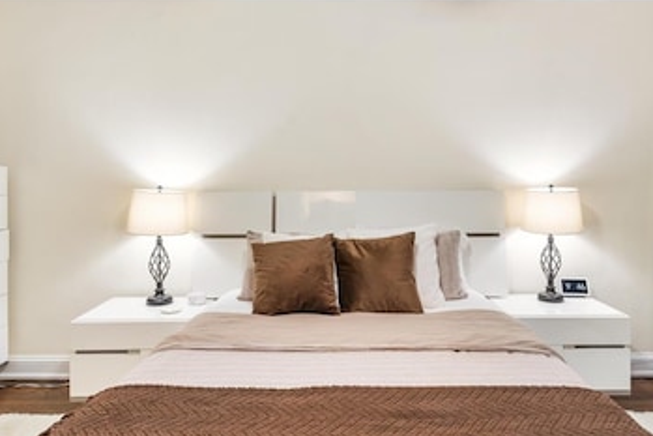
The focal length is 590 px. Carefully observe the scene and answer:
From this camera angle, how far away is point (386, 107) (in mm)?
3673

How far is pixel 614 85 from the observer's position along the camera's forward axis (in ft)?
11.8

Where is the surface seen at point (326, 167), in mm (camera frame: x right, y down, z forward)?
(6, -325, 3706)

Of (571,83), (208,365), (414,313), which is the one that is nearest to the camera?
(208,365)

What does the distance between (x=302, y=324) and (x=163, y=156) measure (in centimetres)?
170

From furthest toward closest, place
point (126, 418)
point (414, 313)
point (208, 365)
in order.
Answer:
1. point (414, 313)
2. point (208, 365)
3. point (126, 418)

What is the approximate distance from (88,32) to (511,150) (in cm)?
277

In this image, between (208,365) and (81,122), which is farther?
(81,122)

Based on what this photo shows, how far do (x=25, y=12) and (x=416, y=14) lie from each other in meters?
2.45

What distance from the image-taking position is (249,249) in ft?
10.6

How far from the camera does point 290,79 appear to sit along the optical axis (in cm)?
368

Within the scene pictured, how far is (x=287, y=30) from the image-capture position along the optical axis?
3670 mm

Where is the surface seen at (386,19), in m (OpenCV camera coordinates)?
(0.38, -1.26, 3.63)

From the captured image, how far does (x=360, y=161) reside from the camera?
12.1 feet

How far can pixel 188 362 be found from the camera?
7.20 feet

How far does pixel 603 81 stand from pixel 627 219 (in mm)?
894

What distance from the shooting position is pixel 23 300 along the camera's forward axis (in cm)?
380

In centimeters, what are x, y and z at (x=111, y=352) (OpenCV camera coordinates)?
(-115, 72, 326)

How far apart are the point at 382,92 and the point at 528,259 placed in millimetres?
1414

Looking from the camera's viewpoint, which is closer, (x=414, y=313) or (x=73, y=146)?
(x=414, y=313)

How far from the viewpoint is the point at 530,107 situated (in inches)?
143

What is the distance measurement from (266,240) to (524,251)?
1691 millimetres

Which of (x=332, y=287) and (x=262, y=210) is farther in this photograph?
(x=262, y=210)
